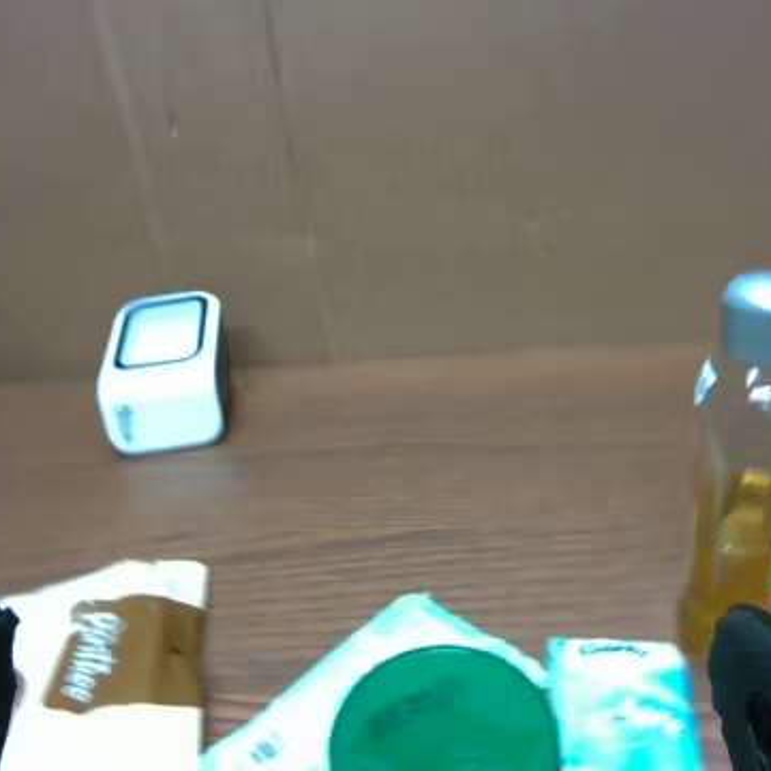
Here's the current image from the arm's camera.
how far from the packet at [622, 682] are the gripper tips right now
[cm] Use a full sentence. The straight-line distance between the gripper tips and the packet at [622, 682] is 21.0 centimetres.
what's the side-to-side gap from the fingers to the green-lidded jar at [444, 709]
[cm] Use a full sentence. Taken left-right from the claw, the green-lidded jar at [444, 709] is located 1.8 centimetres right.
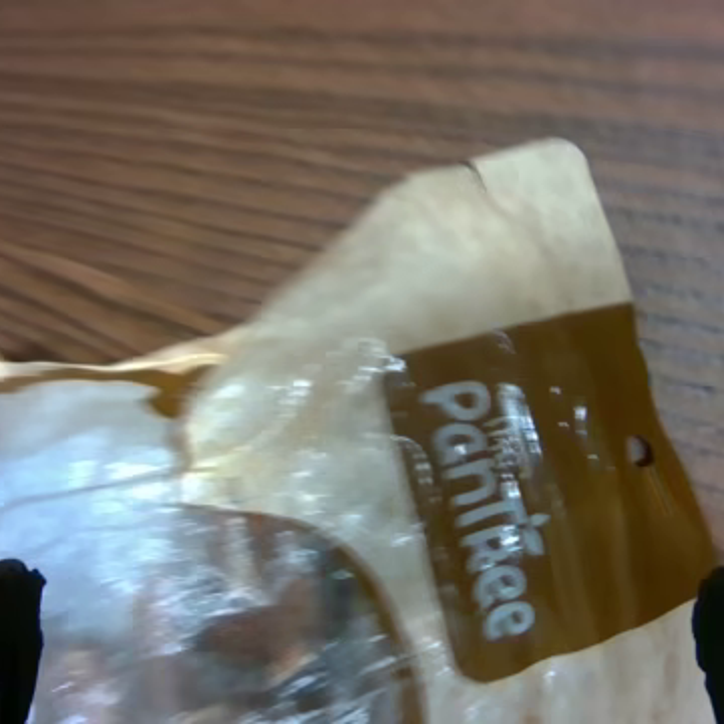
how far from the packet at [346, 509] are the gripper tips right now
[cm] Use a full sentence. The straight-line distance between the gripper tips and the packet at [346, 509] is 5.8 centimetres.
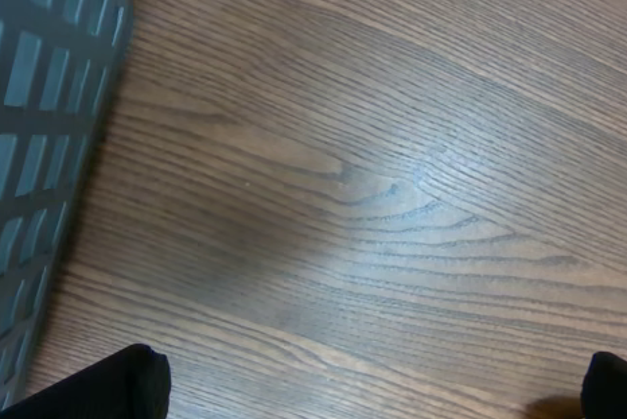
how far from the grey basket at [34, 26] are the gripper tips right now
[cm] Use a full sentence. The straight-line distance between the gripper tips and the grey basket is 16.1 centimetres.
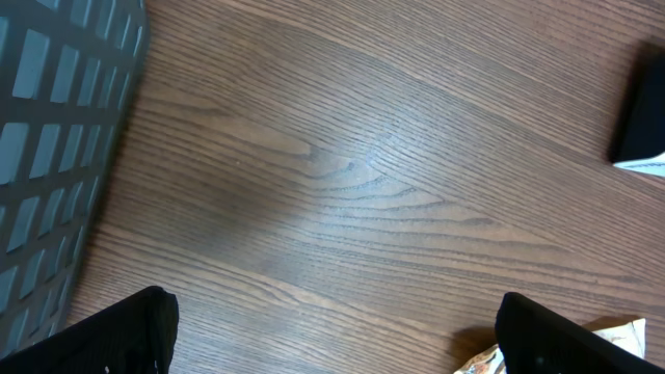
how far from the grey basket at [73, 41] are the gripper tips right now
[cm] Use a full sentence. The straight-line distance between the gripper tips and the grey basket is 16.1 centimetres.
